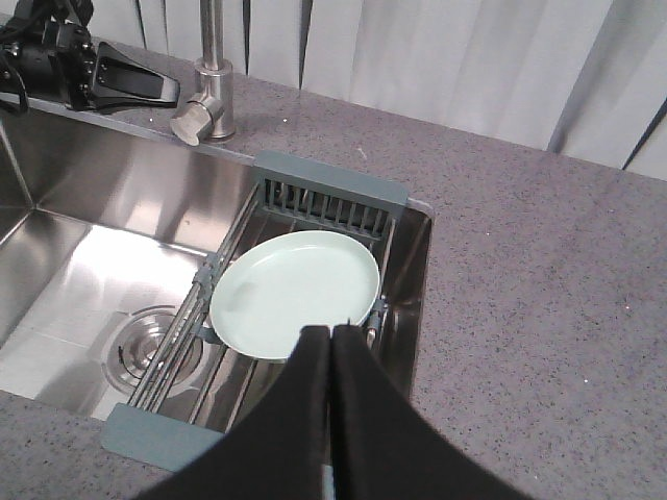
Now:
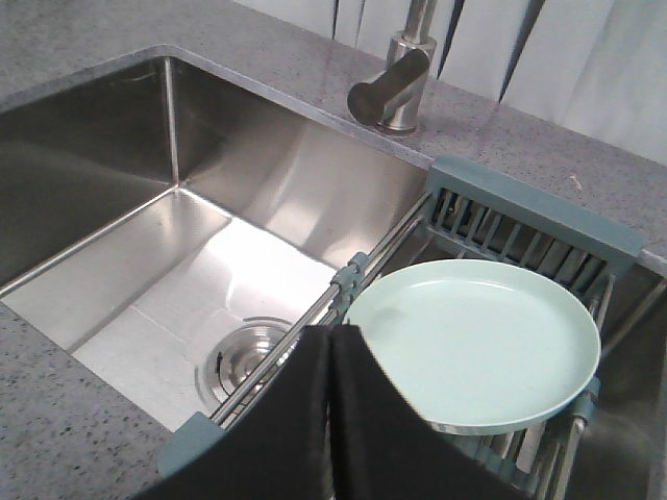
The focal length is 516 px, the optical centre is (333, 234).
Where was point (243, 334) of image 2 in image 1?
[135, 326]
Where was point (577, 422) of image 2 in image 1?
[370, 332]
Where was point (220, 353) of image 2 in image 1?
[119, 347]
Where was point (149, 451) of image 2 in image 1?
[92, 437]
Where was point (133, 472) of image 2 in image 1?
[86, 452]
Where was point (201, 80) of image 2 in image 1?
[31, 116]
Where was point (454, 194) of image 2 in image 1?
[276, 182]
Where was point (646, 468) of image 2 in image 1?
[411, 348]
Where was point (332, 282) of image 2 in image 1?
[194, 281]
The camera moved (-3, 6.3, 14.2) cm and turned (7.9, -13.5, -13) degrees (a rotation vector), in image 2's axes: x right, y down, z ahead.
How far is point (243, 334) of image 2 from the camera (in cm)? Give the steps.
In image 1: (135, 326)
Lens distortion: small
With the camera's turn undone = (135, 326) rotated by (-7.9, 13.5, 13) degrees = (238, 360)
Shift in y = 360 - 334 = 26 px
Pixels from centre = 360 - 234 = 126 px
Depth = (focal length * move down - pixels from centre * move ahead) / shift = (516 * 6.3 - 126 * 14.2) / 26 = (3250.8 - 1789.2) / 26 = 1461.6 / 26 = 56.2 cm
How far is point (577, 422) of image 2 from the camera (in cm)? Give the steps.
In image 1: (370, 332)
Lens distortion: small
With the camera's turn undone = (370, 332) rotated by (-7.9, 13.5, 13) degrees = (466, 435)
Shift in x = 466 - 577 = -111 px
Pixels from centre = 466 - 333 = 133 px
Depth = (focal length * move right - pixels from centre * move ahead) / shift = (516 * (-3) - 133 * 14.2) / (-111) = (-1548 - 1888.6) / (-111) = -3436.6 / (-111) = 31.0 cm
